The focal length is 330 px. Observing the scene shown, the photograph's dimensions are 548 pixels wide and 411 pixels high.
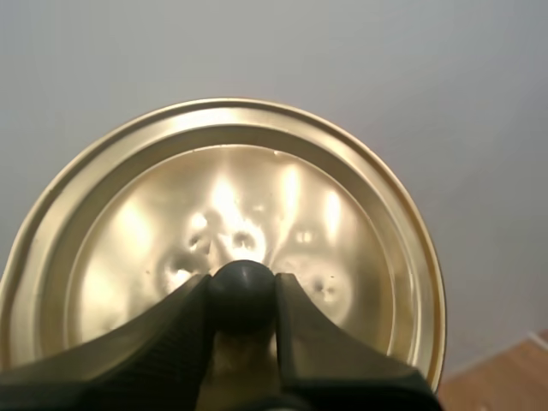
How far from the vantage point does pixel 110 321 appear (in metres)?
0.138

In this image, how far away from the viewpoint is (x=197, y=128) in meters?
0.153

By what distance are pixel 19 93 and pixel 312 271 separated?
23.6 cm

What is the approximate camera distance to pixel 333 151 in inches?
6.07

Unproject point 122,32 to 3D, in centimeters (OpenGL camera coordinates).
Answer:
(-11.4, 12.4, -23.7)

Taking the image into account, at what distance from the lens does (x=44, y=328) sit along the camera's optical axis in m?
0.130

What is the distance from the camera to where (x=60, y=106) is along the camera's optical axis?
237 mm

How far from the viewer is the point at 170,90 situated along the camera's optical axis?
0.255 m

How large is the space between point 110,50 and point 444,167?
1.130 ft

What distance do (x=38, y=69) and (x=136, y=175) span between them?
5.86 inches

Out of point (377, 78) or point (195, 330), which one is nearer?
point (195, 330)

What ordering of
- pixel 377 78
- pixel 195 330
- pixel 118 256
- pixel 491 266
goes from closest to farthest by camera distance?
pixel 195 330 → pixel 118 256 → pixel 377 78 → pixel 491 266

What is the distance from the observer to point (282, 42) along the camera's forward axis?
26.9 centimetres

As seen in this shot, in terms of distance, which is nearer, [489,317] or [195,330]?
[195,330]

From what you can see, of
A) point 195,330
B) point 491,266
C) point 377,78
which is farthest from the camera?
point 491,266

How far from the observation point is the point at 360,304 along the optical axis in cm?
14.8

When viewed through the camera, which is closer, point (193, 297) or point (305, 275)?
point (193, 297)

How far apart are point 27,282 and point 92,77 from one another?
0.167 meters

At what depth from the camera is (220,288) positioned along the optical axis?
0.383 feet

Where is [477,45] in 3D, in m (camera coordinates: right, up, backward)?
(0.196, 0.158, -0.328)

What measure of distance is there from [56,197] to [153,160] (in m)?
0.042

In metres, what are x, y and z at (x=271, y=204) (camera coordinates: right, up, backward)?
(-0.004, 0.000, -0.154)

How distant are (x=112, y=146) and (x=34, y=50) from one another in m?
0.147
